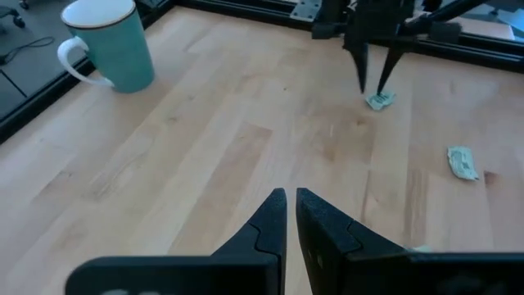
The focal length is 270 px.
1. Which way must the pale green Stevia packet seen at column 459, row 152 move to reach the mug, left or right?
left
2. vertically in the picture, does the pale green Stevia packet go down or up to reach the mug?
up
